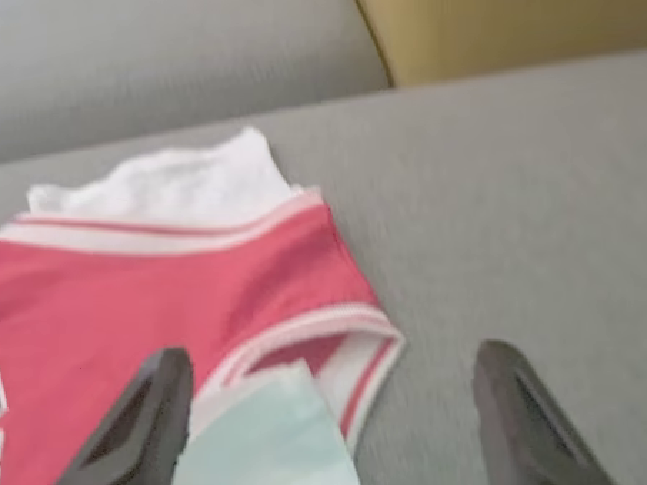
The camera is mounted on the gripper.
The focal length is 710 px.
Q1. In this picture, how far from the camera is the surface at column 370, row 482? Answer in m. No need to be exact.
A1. That's 0.21 m.

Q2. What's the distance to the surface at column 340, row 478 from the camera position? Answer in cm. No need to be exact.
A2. Looks like 19 cm.

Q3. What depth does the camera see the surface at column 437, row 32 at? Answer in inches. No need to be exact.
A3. It's roughly 23 in from the lens.

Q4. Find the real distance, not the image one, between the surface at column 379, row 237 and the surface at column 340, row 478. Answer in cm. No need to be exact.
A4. Somewhere around 13 cm.

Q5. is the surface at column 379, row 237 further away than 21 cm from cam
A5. yes

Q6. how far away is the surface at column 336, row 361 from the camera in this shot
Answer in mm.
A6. Close to 251 mm.

